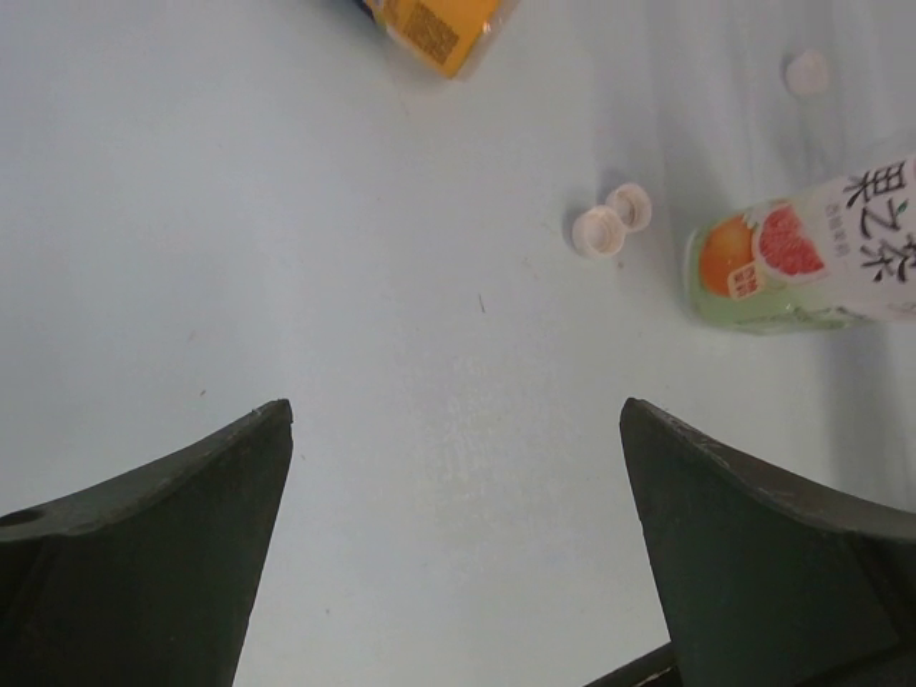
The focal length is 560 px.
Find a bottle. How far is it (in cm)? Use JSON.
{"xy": [822, 258], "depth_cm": 29.3}
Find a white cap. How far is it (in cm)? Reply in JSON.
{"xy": [627, 201], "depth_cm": 37.0}
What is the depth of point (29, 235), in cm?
23.8
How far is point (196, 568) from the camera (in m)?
0.098
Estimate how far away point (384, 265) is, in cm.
30.1
